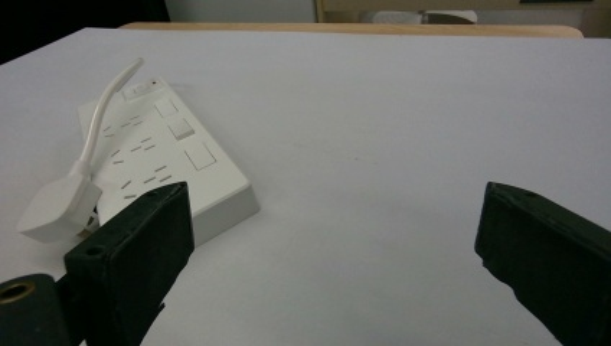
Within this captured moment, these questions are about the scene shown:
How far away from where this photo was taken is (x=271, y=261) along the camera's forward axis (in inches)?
6.86

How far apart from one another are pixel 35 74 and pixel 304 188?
19.36 inches

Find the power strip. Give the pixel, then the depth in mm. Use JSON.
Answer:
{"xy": [173, 166], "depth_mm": 209}

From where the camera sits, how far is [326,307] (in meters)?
0.151

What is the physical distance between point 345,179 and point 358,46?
227mm

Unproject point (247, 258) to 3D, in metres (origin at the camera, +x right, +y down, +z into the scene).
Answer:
(-0.033, 0.049, 0.178)

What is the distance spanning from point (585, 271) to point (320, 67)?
1.045ft

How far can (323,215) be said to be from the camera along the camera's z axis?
0.194m

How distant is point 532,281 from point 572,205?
0.138 meters

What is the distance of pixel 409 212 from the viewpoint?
18.5cm

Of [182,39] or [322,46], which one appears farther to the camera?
[182,39]

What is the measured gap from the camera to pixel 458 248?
6.45 inches

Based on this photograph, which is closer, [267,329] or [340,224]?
[267,329]

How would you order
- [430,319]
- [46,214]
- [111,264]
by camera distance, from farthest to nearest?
1. [46,214]
2. [430,319]
3. [111,264]

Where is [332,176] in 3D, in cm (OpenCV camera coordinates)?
(1.9, 0.3, 21.7)

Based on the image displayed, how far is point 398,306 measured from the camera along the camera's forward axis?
0.483ft

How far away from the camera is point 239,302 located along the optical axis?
0.523 feet

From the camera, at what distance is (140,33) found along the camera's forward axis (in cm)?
53.8
